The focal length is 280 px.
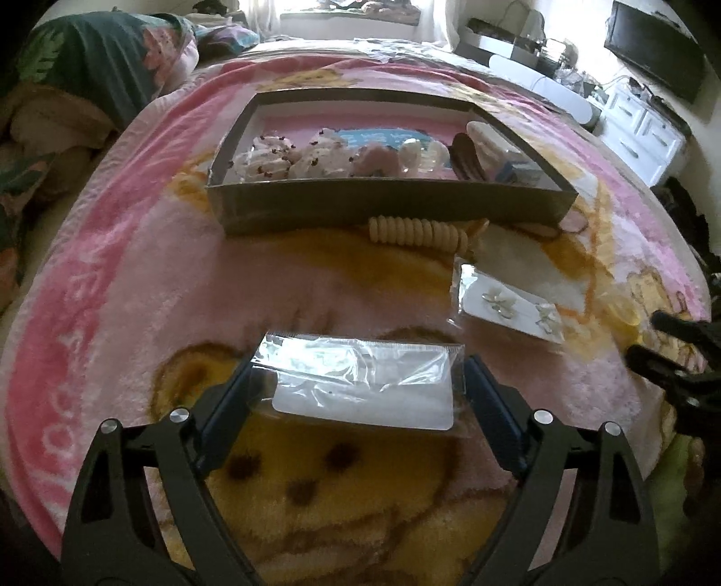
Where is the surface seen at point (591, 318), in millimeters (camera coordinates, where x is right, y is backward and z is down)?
(167, -148, 22)

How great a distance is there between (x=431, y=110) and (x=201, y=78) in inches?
19.23

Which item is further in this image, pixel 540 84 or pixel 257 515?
pixel 540 84

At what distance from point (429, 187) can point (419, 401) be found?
0.124 metres

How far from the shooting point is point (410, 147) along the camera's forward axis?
0.178 meters

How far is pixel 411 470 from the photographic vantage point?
95mm

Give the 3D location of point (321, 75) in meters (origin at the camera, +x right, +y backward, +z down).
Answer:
(-0.076, -0.434, -0.423)

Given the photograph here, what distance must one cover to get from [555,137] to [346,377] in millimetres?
616

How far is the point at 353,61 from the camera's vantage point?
503mm

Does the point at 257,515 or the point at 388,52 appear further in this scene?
the point at 388,52

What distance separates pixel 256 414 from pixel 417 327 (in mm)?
87

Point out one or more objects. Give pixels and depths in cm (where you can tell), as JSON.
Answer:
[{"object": "flower earring card", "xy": [509, 311], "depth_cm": 12.8}, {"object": "floral quilt", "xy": [90, 63]}, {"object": "cream beaded bracelet", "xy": [419, 230]}, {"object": "white card", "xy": [361, 388], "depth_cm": 10.5}, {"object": "grey box", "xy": [392, 208], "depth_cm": 17.2}]

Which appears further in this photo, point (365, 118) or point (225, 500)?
point (365, 118)

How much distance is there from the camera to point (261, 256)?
0.159 meters

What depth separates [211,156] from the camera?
238mm

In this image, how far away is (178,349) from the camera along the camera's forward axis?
0.386ft

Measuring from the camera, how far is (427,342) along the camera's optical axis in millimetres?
131

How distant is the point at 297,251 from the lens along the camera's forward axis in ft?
0.535
